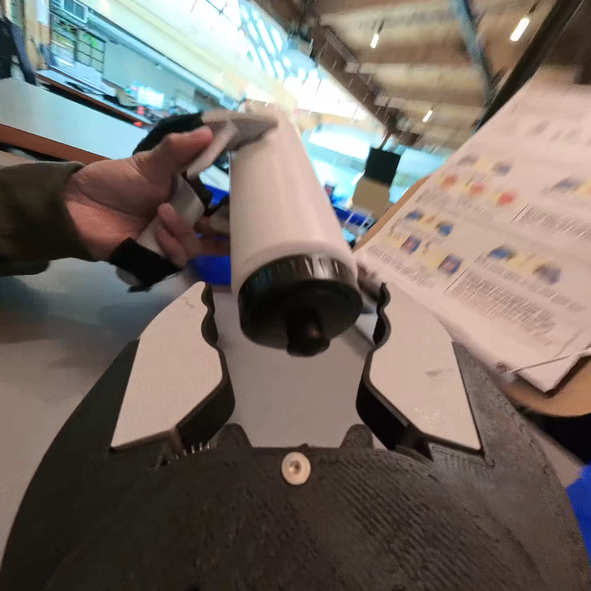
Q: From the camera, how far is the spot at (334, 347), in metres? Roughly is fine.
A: Looks like 0.36m.
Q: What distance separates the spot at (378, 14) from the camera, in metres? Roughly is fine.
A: 3.81m or so.
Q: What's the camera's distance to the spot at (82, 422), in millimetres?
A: That's 61mm.
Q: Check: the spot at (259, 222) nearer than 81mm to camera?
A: no
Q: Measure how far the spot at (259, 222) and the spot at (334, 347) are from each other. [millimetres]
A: Around 272mm.
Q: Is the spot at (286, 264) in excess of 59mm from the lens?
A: yes
